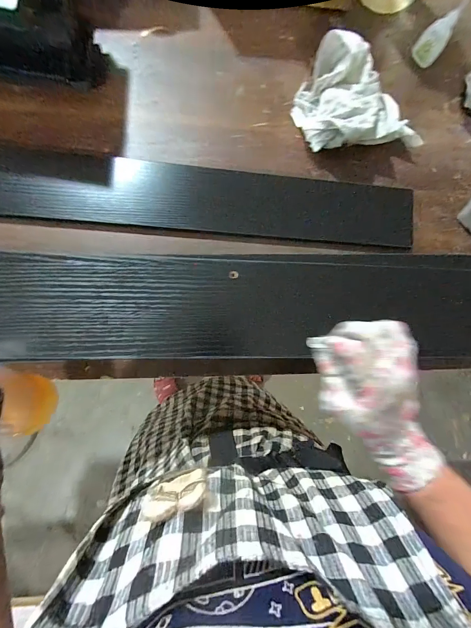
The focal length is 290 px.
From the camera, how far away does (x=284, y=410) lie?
1.847 feet

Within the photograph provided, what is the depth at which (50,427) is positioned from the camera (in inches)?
43.81

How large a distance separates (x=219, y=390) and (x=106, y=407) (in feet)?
2.584

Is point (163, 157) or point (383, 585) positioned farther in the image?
point (163, 157)

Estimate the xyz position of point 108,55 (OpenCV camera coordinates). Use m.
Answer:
(-0.187, -0.381, 0.422)

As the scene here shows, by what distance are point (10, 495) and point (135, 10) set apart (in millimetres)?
1498

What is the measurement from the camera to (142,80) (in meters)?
0.431

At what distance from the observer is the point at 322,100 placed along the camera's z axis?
42.9cm

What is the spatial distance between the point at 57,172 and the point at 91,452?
3.459ft

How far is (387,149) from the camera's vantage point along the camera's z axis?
0.465 meters

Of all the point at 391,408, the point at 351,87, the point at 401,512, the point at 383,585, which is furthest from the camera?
the point at 351,87

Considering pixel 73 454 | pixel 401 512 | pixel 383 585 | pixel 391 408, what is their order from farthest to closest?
pixel 73 454 → pixel 391 408 → pixel 401 512 → pixel 383 585

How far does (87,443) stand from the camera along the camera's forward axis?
3.691 feet

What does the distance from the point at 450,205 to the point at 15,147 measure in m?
0.703

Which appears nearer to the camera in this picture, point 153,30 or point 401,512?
point 401,512

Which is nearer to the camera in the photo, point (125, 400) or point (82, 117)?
point (82, 117)

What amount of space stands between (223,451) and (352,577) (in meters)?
0.203

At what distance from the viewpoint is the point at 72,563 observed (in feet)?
0.553

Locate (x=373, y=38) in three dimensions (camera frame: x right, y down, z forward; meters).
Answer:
(0.237, -0.471, 0.490)

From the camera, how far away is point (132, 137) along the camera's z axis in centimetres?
42.6

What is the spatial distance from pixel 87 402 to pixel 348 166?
1179 mm

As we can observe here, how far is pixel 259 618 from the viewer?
6.10 inches

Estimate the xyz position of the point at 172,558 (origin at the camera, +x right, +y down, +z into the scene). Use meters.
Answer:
(-0.037, 0.142, 0.166)
